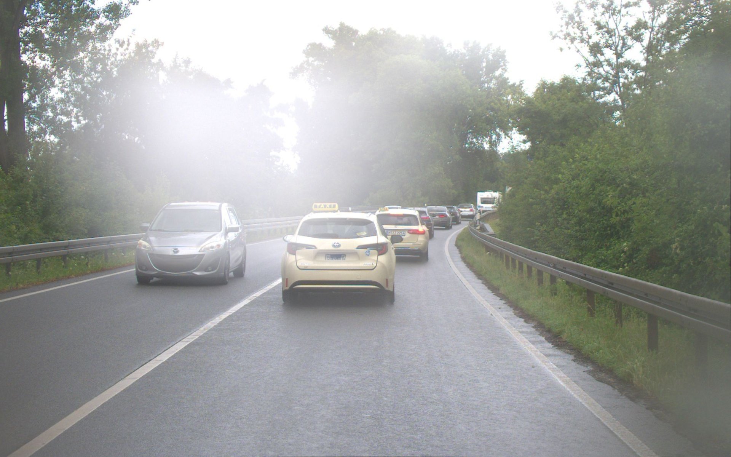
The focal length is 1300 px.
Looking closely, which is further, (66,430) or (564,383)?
(564,383)

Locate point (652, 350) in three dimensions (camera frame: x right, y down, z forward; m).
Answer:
(3.03, 1.32, 13.66)

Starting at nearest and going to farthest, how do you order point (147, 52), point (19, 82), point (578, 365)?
point (578, 365) < point (19, 82) < point (147, 52)

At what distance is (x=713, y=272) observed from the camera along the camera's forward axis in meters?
17.0

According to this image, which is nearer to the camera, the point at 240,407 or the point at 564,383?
the point at 240,407

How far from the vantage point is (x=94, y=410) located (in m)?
9.88

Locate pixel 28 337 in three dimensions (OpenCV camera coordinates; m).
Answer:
(-3.89, 1.31, 15.16)

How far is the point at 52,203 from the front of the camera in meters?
35.0

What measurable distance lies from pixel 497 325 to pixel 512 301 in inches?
182

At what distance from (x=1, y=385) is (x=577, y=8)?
3936 cm

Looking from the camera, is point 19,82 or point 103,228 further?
point 19,82

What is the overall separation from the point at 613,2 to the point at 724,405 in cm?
3935

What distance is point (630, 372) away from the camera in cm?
1153

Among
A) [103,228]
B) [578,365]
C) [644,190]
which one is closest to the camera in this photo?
[578,365]

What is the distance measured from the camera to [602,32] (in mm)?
48469

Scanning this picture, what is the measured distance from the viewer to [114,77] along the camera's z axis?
61199mm

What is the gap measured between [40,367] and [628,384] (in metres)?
5.54

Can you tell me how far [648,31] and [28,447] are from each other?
1675 inches

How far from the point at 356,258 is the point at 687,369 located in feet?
26.1

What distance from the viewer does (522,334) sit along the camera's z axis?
1592 cm

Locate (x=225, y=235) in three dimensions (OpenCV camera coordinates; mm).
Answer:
(-2733, 220, 25984)

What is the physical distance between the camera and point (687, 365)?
12.4 m

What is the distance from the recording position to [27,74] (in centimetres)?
5772
